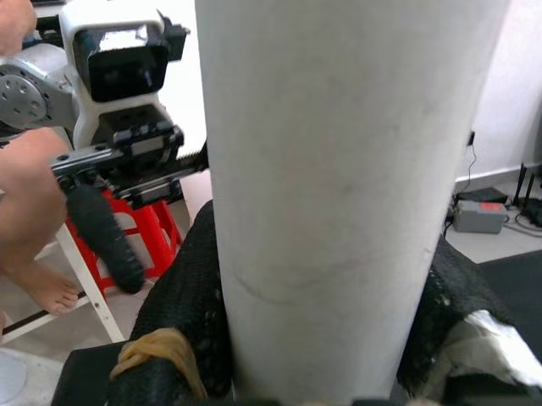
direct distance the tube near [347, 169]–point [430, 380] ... 1.7 inches
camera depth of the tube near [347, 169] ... 1.9 inches
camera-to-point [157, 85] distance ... 7.7 inches
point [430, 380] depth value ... 2.5 inches
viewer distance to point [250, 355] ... 2.4 inches
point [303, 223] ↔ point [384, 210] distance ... 0.5 inches
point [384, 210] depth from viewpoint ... 2.0 inches
